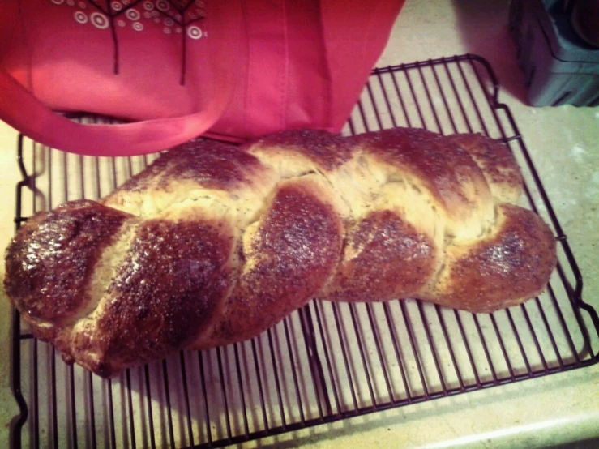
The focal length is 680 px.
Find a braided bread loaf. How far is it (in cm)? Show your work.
Position in the image: (276, 242)
Edge pixels: (5, 283), (528, 210)
Size in the image = sqrt((528 - 5)**2 + (283 - 210)**2) = 528 px
Real size ~ 36.0 cm
Distance from the camera = focal length * real size / size in the image = 680 * 36.0 / 528 = 46.4 cm
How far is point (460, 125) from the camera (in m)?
0.620
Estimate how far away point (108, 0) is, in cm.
49.4
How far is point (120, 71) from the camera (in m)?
0.537
